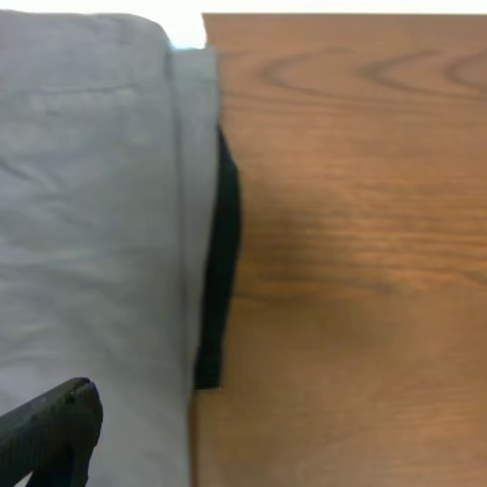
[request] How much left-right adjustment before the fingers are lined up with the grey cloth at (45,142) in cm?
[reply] Roughly 20.5 cm to the left.
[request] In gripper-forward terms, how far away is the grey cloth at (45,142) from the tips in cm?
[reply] Close to 26.8 cm.
